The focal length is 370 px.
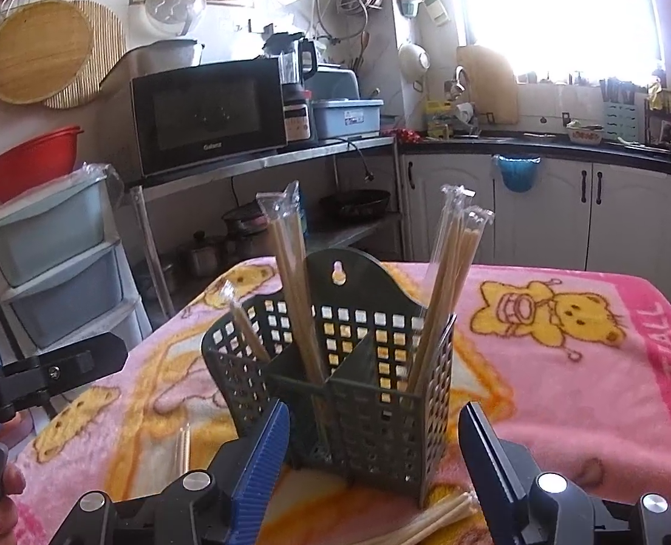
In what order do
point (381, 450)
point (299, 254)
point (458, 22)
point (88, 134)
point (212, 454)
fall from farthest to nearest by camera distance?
point (458, 22) → point (88, 134) → point (212, 454) → point (299, 254) → point (381, 450)

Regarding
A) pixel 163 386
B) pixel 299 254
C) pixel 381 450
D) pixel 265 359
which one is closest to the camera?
pixel 381 450

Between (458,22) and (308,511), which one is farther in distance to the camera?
(458,22)

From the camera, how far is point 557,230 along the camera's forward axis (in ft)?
4.25

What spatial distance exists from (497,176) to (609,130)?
0.75 metres

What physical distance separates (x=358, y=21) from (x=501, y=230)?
1296 mm

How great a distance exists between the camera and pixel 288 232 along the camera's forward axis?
268mm

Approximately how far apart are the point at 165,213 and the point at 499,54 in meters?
1.79

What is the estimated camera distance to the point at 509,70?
5.349 ft

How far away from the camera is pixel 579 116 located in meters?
1.48

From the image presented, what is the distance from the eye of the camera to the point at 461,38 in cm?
173.2

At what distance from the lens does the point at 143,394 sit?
40.9 cm

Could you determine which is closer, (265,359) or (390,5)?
(265,359)

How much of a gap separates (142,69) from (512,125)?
68.56 inches

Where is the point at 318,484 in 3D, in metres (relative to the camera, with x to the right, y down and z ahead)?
(-0.017, 0.164, 0.258)

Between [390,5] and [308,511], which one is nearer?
[308,511]

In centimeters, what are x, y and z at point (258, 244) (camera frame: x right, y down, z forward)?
(-23.6, -8.9, 112.8)

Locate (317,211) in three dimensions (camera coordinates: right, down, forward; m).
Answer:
(-0.086, -0.283, 1.717)

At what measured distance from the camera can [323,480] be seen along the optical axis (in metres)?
0.26

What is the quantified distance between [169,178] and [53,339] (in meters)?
0.48

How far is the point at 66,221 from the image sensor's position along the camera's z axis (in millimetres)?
659

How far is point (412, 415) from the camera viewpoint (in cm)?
19.8

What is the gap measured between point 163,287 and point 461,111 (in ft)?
5.11
